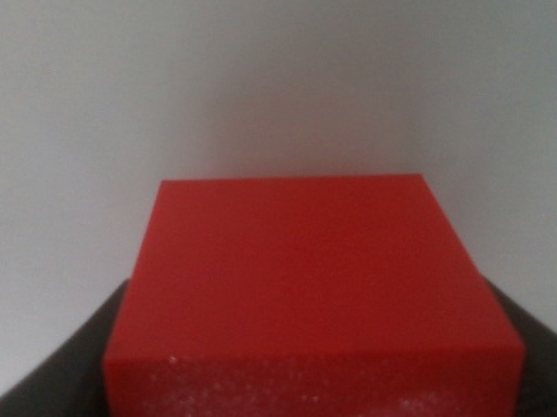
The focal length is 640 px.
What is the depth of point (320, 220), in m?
0.109
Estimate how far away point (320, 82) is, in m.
0.128
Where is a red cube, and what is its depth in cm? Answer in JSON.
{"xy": [313, 309], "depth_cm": 8.6}
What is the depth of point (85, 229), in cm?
13.6
